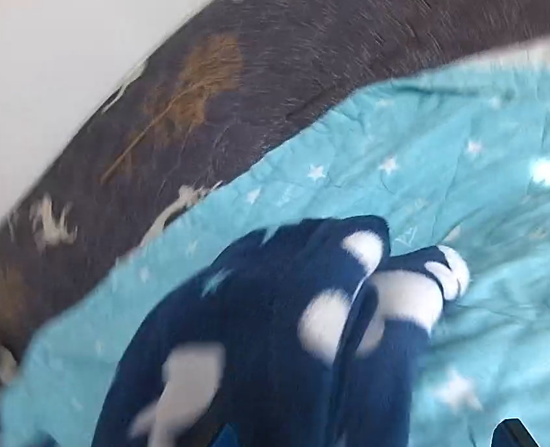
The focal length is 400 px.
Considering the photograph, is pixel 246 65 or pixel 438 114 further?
pixel 246 65

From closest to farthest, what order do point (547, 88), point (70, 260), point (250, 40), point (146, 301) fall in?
point (547, 88) → point (146, 301) → point (250, 40) → point (70, 260)

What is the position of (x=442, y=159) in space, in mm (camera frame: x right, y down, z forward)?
(218, -94, 506)

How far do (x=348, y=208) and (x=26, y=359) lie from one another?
1009 millimetres

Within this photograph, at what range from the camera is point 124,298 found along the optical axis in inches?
27.82

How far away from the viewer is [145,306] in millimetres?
656

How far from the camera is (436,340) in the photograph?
22.8 centimetres

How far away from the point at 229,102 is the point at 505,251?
0.633 metres

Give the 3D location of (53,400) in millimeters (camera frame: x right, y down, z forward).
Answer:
(-535, 357, 762)

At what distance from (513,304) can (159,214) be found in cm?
69.4

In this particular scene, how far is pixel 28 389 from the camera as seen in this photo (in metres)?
0.890

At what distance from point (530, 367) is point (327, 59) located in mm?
630

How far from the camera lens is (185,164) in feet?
2.605

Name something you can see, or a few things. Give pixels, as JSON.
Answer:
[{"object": "fleece", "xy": [267, 382]}]

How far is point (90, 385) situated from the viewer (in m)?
0.677

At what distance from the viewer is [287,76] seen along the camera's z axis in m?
0.718

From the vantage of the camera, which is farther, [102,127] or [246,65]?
[102,127]

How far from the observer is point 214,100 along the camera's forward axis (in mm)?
801
